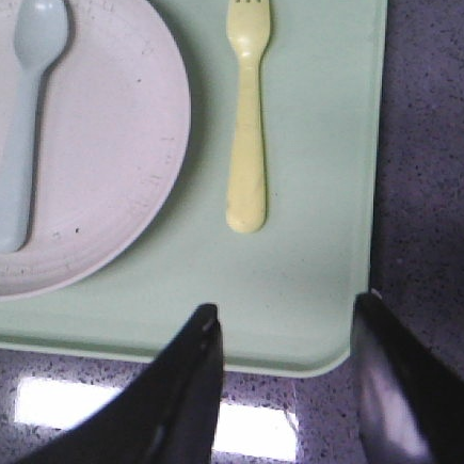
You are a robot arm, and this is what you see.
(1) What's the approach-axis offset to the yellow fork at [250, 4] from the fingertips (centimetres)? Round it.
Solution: Approx. 24 centimetres.
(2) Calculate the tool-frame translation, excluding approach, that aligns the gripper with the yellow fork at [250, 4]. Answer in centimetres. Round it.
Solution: It's 2 centimetres to the left and 7 centimetres up in the gripper's frame.
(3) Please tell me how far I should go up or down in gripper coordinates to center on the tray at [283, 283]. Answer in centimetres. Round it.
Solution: The up/down offset of the tray at [283, 283] from the tool axis, in the end effector's frame, is 8 centimetres down.
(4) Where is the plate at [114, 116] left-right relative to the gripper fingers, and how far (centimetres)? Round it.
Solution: Something like 10 centimetres to the left.
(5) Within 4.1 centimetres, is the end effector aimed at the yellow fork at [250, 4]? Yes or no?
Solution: no
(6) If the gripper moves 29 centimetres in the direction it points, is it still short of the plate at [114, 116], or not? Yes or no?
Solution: no
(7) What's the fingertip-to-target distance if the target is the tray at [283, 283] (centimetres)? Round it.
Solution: That's about 17 centimetres.
